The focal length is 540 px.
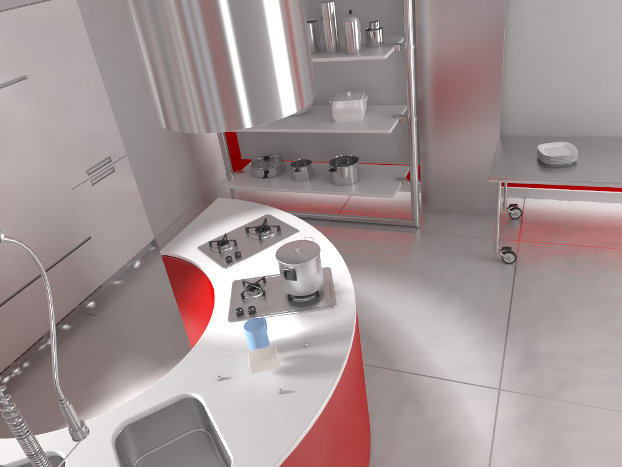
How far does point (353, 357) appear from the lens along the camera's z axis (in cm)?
206

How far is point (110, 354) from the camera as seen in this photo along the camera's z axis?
351 cm

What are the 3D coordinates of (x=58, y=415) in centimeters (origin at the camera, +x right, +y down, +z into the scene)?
(-146, 105, 311)

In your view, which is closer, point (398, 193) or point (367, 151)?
point (367, 151)

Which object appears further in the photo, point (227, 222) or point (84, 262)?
point (84, 262)

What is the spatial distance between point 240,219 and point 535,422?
6.02ft

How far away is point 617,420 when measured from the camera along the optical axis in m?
2.59

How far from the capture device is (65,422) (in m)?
3.05

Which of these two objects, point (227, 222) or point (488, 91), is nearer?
point (227, 222)

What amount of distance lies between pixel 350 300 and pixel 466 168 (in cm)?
238

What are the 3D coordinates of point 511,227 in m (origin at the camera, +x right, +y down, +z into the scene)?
(1.56, -0.04, 4.18)

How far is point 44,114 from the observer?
349 centimetres

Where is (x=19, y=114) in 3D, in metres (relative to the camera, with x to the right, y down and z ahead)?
(-1.80, -0.74, 3.32)

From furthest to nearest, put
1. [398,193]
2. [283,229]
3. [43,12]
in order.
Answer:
[398,193]
[43,12]
[283,229]

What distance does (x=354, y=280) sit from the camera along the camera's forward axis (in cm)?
385

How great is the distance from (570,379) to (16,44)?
3714 mm

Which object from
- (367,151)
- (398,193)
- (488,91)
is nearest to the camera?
(488,91)

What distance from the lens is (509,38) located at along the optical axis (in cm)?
369

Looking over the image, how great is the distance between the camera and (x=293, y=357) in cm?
199

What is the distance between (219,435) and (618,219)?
141 inches

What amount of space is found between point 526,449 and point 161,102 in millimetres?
2221

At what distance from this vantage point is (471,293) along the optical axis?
140 inches

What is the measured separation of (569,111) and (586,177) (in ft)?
2.44
